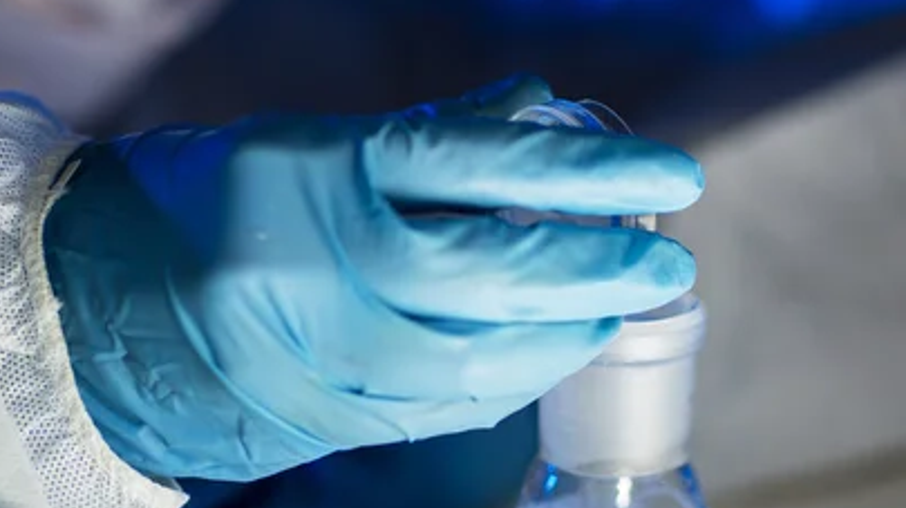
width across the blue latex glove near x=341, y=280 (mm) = 84
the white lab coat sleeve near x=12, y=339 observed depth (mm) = 857
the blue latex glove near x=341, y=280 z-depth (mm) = 780
